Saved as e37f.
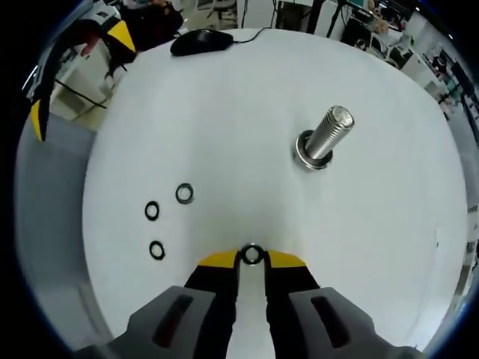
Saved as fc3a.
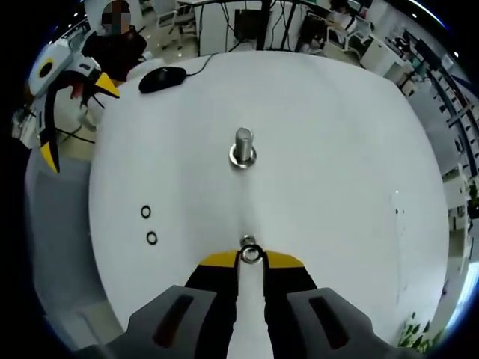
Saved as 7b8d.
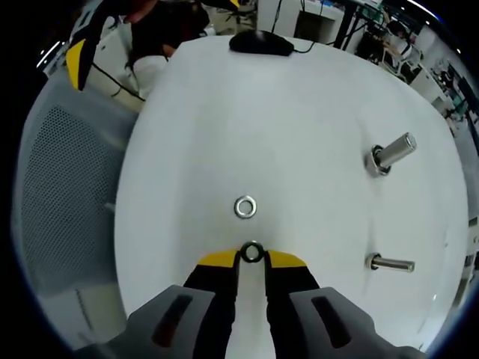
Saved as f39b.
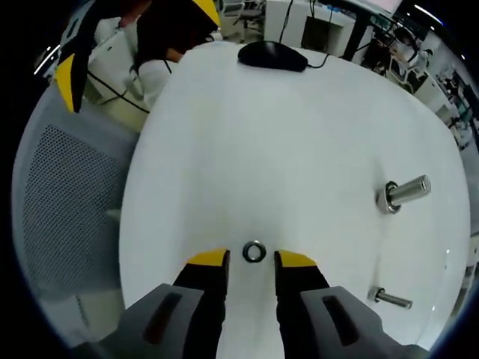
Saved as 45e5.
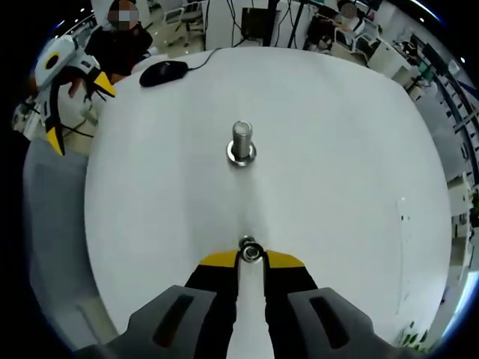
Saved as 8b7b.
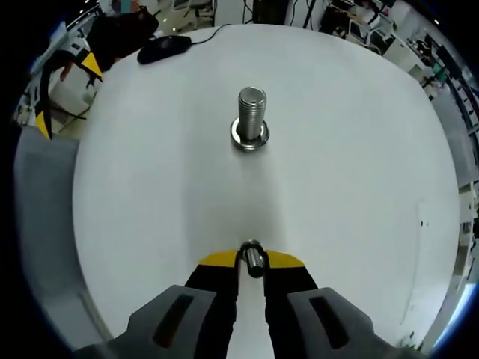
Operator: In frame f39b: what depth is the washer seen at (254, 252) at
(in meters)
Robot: 0.121 m.
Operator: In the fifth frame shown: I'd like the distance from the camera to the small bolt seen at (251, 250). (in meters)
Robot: 0.120 m.
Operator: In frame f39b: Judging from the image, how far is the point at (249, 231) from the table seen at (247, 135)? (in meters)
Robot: 0.091 m.
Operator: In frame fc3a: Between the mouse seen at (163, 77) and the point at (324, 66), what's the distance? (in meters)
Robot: 0.420 m.
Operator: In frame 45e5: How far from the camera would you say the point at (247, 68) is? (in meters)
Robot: 0.261 m.
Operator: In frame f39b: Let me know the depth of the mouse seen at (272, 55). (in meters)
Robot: 0.175 m.
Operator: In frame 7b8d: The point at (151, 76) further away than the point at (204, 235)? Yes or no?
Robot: Yes.
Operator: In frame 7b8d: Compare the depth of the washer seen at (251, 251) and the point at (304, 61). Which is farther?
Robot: The point at (304, 61).
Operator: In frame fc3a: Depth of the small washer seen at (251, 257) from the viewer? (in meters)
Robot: 0.126 m.
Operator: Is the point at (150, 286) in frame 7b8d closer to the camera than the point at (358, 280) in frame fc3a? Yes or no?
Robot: Yes.
